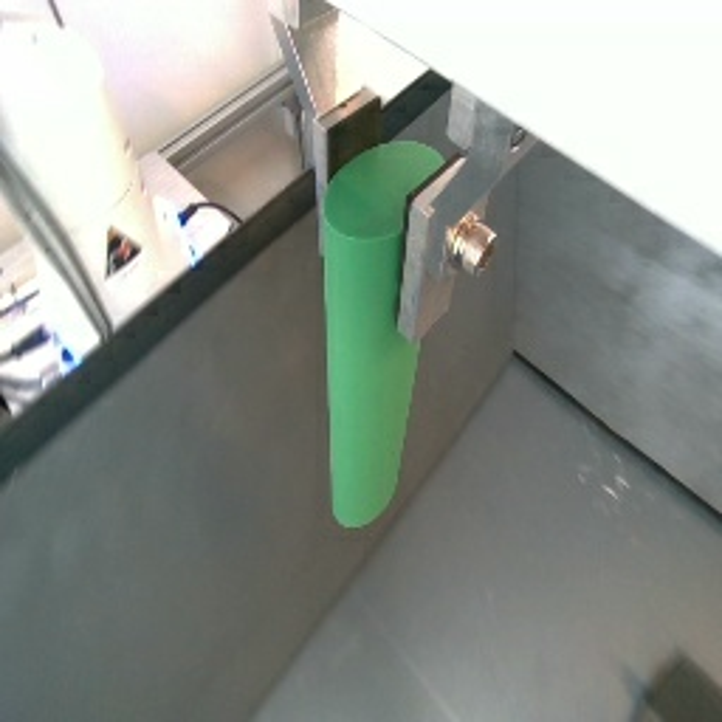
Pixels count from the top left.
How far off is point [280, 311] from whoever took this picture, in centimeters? 34.0 cm
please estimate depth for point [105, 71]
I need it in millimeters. 687 mm
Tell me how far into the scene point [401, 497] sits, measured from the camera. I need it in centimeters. 40.1 cm
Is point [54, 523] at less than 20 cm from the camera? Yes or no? no
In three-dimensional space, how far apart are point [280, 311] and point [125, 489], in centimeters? 14.1 cm
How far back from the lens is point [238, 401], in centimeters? 32.4 cm
